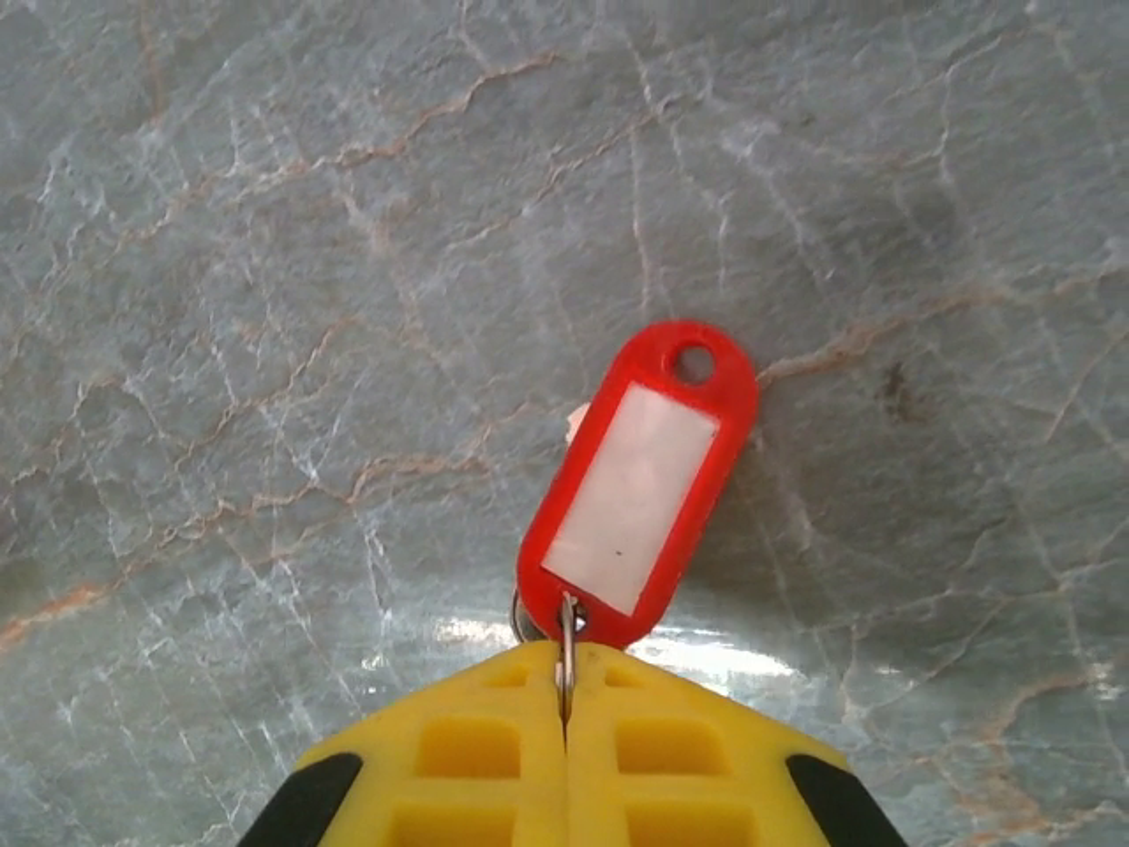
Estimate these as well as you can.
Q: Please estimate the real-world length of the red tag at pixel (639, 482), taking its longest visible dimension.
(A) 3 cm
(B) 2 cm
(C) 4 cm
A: (C)
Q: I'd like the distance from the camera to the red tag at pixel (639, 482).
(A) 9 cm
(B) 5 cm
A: (A)
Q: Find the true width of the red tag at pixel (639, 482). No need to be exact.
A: 2 cm.
